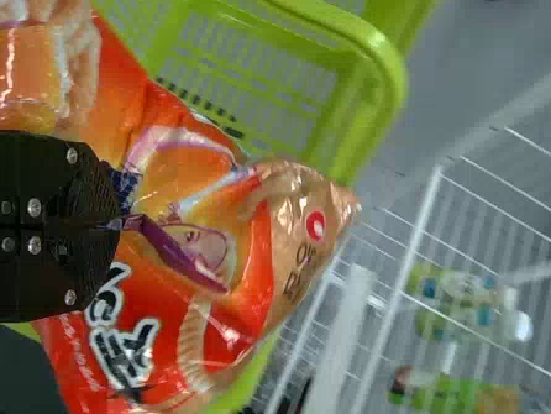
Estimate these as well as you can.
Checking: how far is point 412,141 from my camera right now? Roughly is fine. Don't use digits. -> One hundred forty-five centimetres
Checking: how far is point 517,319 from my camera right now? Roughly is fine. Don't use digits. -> Sixty-five centimetres
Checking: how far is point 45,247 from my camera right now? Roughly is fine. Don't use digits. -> Thirteen centimetres
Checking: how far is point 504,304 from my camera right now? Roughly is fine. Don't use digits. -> Sixty-nine centimetres
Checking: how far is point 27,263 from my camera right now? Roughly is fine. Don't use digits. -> Thirteen centimetres
